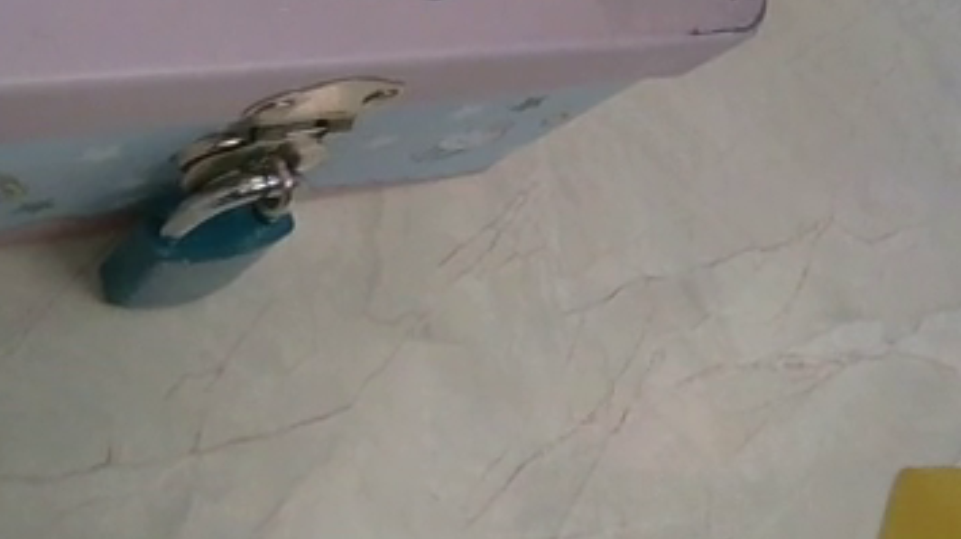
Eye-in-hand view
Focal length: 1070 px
Q: If the photo is revealed on screen with a downward wipe, which of the silver clasp seen at [272, 139] or the small bluish padlock seen at [190, 255] shows up first?
A: the silver clasp
Q: If you slide a sheet of paper up over the printed photo from its bottom edge, which of the silver clasp seen at [272, 139] or the small bluish padlock seen at [190, 255] gets hidden first?
A: the small bluish padlock
